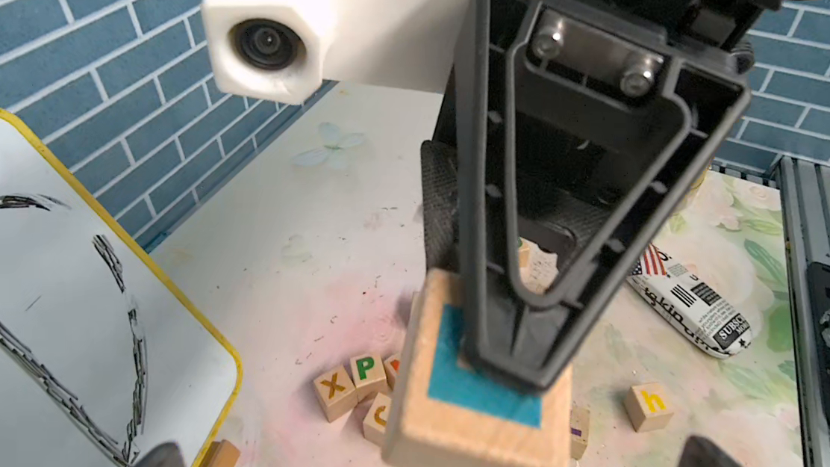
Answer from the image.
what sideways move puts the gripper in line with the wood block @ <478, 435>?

For the wood block @ <478, 435>: 8 millimetres to the right.

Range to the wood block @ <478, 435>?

About 84 millimetres from the camera.

